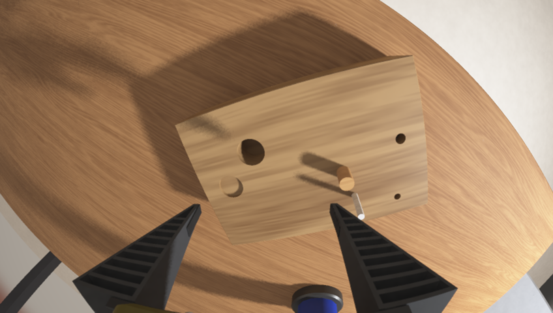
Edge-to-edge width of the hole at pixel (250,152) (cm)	2.4
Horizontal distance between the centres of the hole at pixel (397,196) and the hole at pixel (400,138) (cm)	5.7
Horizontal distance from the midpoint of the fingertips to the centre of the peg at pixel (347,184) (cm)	5.9
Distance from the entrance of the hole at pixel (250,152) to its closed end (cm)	2.4
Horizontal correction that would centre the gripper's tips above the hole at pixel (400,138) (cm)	11.1
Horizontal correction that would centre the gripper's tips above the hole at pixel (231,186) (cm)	4.6
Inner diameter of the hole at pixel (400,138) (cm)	1.0
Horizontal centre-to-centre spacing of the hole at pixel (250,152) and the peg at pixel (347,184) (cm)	8.1
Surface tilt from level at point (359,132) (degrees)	0
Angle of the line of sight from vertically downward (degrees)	23
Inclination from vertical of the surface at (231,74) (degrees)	90
